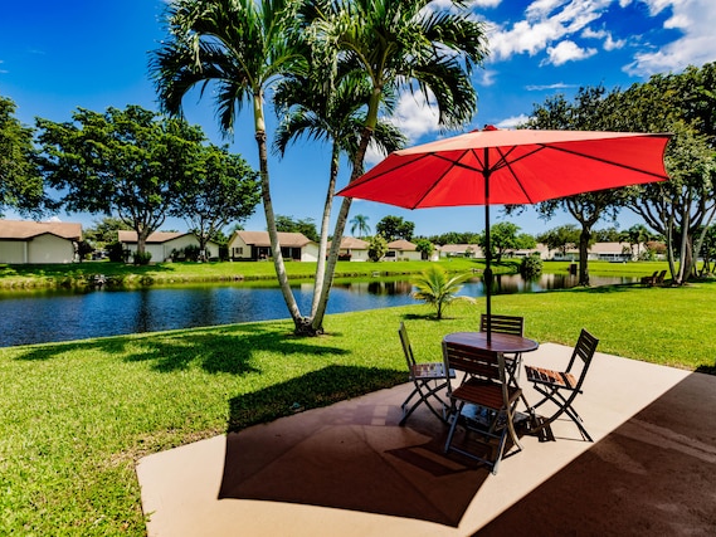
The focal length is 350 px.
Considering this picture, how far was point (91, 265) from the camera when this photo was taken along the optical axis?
117 ft

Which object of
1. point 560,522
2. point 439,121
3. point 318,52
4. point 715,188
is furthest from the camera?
point 715,188

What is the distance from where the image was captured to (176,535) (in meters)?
2.39

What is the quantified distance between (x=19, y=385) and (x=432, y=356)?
656 cm

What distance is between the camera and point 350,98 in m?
8.51

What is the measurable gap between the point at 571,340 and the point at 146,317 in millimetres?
15597

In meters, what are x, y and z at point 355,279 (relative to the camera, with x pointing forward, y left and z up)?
(39.83, 0.26, -1.28)

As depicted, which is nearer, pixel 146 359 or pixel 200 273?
pixel 146 359

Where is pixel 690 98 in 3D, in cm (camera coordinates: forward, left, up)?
(2138, -2045, 1045)

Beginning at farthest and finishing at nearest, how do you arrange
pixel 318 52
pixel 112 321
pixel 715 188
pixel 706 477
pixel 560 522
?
1. pixel 715 188
2. pixel 112 321
3. pixel 318 52
4. pixel 706 477
5. pixel 560 522

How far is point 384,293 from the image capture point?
82.9 feet

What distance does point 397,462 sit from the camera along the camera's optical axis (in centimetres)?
320

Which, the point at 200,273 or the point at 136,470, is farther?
the point at 200,273

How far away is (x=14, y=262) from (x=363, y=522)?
52.5 m

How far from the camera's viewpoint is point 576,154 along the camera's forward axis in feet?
11.6

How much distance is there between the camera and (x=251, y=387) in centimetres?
513

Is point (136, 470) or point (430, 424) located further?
point (430, 424)

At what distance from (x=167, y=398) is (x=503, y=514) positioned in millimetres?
4230

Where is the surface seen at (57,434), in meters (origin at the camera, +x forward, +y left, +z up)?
(3.77, 3.14, -1.74)

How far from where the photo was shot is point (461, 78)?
731 centimetres

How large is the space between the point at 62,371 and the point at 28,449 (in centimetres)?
307

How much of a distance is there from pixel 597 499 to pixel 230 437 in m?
3.32

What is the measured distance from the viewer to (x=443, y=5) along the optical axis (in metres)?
6.70
